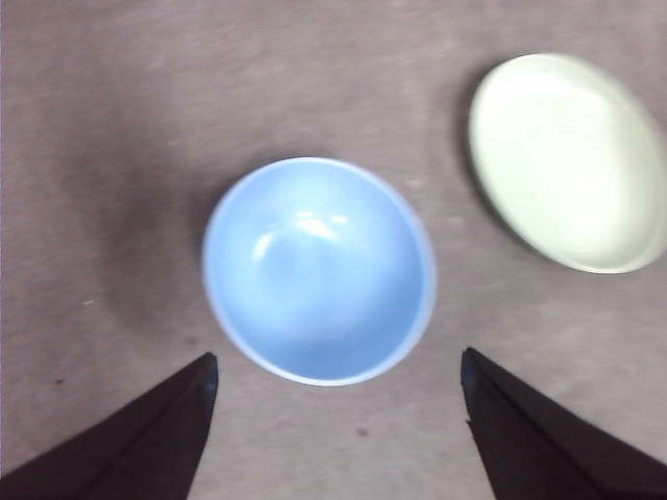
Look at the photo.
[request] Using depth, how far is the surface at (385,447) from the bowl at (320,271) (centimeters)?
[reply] 12.3 centimeters
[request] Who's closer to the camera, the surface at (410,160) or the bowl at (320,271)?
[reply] the bowl at (320,271)
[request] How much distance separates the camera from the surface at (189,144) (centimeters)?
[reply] 32.9 centimeters
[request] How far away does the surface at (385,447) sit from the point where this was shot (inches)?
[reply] 12.3 inches
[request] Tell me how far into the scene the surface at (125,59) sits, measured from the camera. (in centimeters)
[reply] 33.1 centimeters
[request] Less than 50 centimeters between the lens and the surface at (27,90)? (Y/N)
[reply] Y
